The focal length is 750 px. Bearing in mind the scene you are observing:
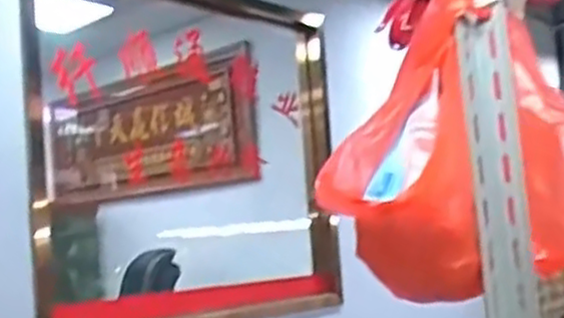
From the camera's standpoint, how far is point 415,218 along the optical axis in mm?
611

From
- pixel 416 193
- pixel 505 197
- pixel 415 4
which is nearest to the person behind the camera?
pixel 416 193

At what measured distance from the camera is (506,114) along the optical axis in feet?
2.217

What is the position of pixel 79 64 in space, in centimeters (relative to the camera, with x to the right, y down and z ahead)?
(-72.3, -33.6, 268.3)

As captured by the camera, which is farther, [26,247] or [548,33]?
[26,247]

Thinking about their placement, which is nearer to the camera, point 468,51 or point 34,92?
point 468,51

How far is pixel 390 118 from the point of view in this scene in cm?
66.1

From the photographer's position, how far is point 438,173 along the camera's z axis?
0.606m

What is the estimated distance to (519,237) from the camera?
66.7 centimetres

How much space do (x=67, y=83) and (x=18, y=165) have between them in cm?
35.2

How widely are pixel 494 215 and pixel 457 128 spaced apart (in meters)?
0.096

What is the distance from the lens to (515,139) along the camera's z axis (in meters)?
0.675

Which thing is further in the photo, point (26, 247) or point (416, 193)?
point (26, 247)

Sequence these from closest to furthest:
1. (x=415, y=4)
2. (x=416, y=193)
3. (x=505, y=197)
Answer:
(x=416, y=193) < (x=505, y=197) < (x=415, y=4)

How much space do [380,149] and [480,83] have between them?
0.112 metres

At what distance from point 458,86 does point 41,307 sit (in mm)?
1918

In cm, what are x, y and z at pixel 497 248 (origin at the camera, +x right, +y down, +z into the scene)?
(18.7, 7.8, 66.3)

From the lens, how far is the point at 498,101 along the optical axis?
26.69 inches

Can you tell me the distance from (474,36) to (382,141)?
0.129 metres

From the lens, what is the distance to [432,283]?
647 mm

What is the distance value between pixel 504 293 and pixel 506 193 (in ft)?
0.287

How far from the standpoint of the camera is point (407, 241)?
2.053 ft

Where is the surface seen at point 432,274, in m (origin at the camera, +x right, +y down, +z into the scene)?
(0.127, 0.098, 0.642)
